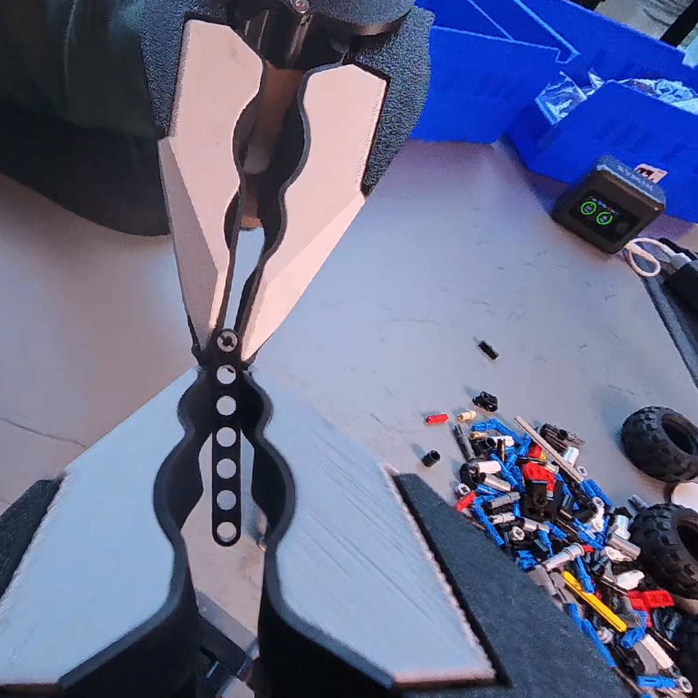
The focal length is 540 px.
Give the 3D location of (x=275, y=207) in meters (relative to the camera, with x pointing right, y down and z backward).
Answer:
(-0.024, -0.040, -0.165)

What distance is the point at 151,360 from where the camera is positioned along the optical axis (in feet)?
0.92

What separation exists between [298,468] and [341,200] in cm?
9.8

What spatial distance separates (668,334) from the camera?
1.907 ft

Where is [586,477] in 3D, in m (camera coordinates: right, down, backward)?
(0.147, 0.090, -0.387)

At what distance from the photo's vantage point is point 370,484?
94 mm

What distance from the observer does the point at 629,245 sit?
64.1cm

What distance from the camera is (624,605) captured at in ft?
1.03

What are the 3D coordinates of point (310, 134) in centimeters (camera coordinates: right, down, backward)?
(-1.5, -6.1, -17.2)

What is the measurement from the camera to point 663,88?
0.82 meters

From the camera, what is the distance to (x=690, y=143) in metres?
0.69

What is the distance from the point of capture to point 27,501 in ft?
0.25

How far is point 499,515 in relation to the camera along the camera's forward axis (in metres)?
0.32
